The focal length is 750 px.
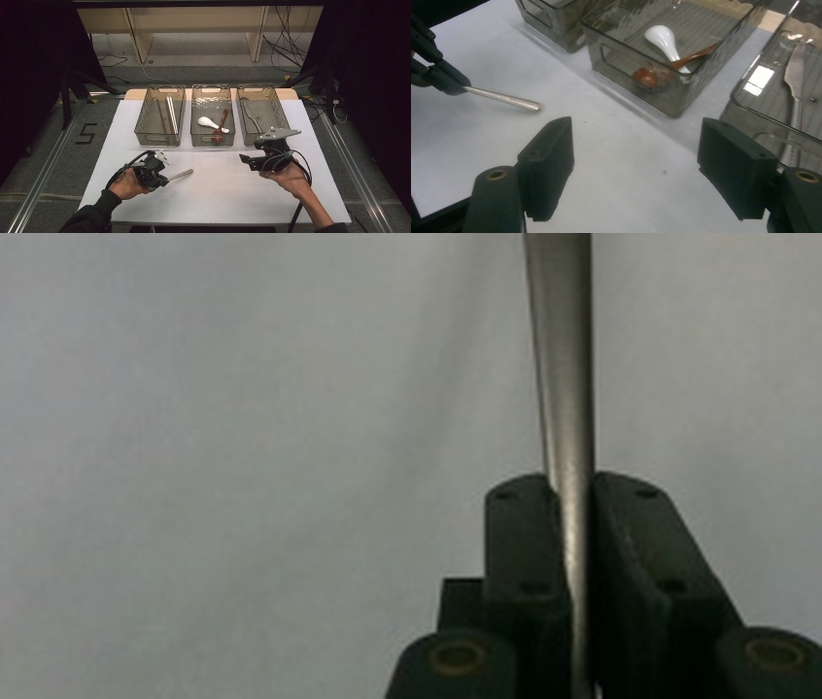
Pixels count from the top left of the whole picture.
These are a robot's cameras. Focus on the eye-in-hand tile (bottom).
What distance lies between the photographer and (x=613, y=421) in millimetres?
138

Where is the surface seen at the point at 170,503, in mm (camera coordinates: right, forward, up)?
(-43, 142, -7)

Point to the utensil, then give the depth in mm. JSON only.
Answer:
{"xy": [561, 400], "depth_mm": 94}

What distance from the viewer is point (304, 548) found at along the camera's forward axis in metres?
0.139

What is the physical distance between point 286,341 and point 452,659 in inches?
3.61

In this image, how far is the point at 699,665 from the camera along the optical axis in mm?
65

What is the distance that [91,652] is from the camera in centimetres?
14.0

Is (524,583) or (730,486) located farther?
(730,486)

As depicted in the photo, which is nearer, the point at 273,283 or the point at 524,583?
the point at 524,583

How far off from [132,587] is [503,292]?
86 millimetres

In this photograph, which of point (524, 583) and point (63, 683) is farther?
point (63, 683)

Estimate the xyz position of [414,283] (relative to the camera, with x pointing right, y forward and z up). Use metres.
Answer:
(0.001, 0.143, 0.034)

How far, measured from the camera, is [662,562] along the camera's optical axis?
0.235 feet

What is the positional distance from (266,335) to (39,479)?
0.158 ft

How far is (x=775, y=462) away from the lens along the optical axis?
5.29 inches

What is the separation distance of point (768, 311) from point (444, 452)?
68 mm

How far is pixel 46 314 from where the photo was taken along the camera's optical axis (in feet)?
0.483

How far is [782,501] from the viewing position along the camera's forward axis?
134 millimetres
